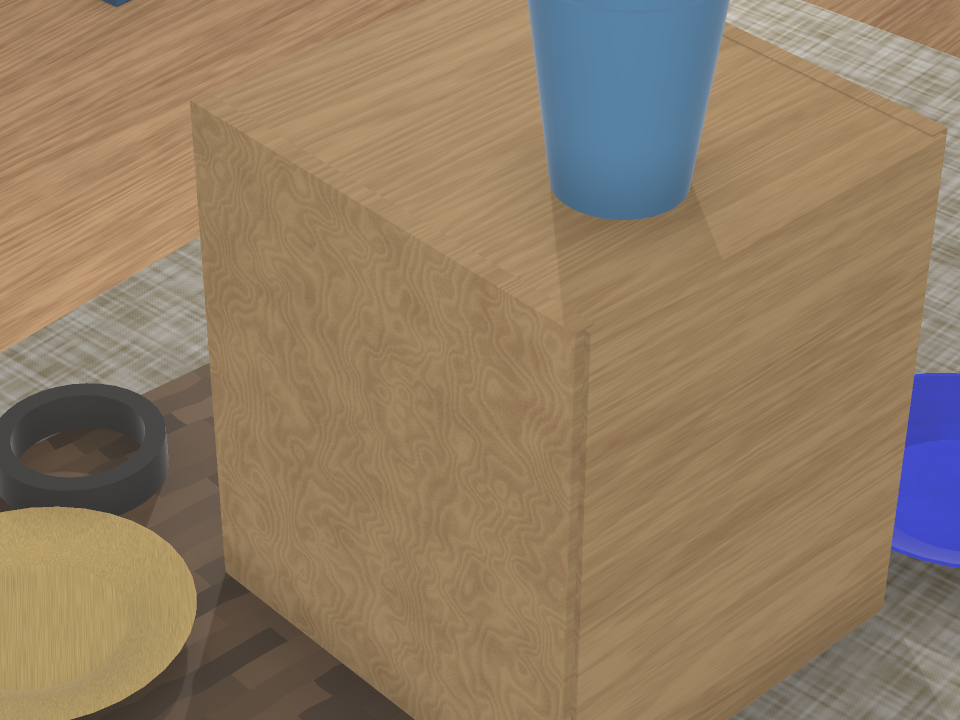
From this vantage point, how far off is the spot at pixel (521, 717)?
116.5 cm
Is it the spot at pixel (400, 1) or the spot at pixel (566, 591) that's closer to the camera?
The spot at pixel (566, 591)
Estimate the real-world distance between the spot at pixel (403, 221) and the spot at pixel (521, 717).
25.2 cm
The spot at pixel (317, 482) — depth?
121.9 cm
